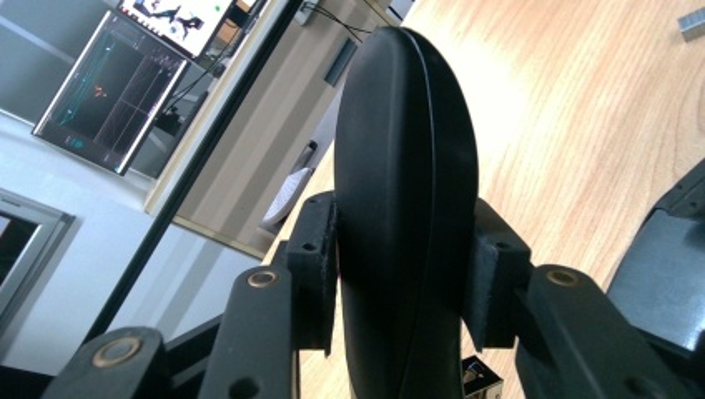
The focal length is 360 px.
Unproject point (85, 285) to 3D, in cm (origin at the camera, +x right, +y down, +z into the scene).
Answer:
(-93.9, 30.3, 125.3)

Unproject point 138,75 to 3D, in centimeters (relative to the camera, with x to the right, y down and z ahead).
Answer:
(-96.0, -55.0, 160.0)

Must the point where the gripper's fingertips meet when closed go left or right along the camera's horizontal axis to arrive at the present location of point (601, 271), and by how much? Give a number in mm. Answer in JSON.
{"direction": "right", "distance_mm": 130}

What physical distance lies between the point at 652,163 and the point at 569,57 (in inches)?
5.01

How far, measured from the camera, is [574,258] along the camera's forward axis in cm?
21.6

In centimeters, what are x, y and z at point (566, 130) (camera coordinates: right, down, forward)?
(15.5, -5.0, 26.2)

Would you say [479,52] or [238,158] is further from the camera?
[238,158]

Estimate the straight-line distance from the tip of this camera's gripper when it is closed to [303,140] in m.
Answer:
1.53

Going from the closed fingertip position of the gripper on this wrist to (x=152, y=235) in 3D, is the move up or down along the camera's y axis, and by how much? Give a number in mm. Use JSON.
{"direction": "down", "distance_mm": 102}

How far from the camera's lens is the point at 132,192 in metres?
1.49

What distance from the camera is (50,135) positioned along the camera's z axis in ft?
4.92

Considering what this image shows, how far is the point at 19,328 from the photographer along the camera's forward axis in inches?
46.86

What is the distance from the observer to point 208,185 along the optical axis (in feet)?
4.69

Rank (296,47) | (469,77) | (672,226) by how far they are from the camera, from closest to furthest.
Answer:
(672,226) → (469,77) → (296,47)

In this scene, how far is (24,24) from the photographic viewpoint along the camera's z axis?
1641mm

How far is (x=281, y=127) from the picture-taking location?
1.54 m

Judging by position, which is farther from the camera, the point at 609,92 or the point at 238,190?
the point at 238,190

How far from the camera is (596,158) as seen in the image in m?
0.23

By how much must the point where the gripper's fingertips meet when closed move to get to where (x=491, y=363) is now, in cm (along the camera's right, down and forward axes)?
(7.7, 9.6, 11.2)

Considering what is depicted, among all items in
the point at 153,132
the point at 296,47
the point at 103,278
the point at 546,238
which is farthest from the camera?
the point at 153,132

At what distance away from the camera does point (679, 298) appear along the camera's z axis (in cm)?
15.9

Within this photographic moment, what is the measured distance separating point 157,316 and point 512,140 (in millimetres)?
1498

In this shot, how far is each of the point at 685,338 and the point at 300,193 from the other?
2008 mm

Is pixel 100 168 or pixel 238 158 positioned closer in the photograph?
pixel 238 158

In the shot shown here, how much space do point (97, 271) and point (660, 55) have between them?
1.55m

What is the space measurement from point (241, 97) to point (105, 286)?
33.47 inches

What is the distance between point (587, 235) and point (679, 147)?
2.64 inches
